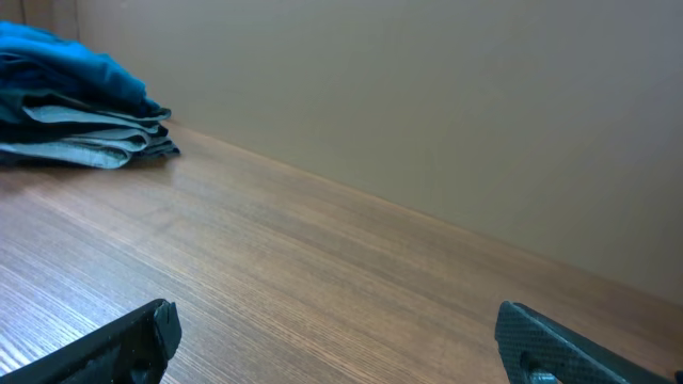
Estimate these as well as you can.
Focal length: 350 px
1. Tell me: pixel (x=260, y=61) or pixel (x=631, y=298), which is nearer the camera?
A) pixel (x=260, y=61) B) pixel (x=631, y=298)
B
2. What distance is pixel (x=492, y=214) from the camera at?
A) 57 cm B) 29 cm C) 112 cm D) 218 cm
A
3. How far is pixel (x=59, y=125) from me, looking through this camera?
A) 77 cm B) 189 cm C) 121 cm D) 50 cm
D
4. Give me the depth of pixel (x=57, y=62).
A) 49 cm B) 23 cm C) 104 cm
A
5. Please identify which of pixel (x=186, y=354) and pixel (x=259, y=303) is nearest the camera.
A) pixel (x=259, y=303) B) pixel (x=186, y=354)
B
